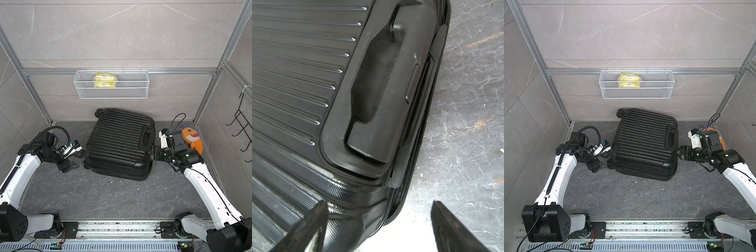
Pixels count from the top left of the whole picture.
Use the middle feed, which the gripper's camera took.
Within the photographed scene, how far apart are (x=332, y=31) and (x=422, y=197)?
0.303 meters

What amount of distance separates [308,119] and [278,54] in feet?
0.367

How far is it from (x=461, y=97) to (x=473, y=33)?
0.479ft

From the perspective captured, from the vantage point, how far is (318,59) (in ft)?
0.522

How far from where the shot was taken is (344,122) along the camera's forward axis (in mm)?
131

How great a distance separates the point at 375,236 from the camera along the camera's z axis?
30.3 cm

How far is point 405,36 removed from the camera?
0.144 meters

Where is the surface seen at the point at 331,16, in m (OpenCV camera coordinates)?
(-0.055, -0.121, 0.169)

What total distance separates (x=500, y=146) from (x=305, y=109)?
0.328m

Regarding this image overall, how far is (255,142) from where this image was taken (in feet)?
0.546

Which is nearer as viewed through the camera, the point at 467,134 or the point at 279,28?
the point at 279,28

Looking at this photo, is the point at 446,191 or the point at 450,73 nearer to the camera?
the point at 446,191

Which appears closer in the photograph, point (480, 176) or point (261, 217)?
point (261, 217)

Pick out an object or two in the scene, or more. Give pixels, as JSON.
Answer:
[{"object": "thin toothed track", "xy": [425, 122]}]

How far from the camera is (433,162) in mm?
292

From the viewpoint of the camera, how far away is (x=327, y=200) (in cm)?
12.7

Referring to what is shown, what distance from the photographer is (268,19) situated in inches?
8.68

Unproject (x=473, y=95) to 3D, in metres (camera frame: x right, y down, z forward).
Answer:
(0.200, -0.059, 0.291)
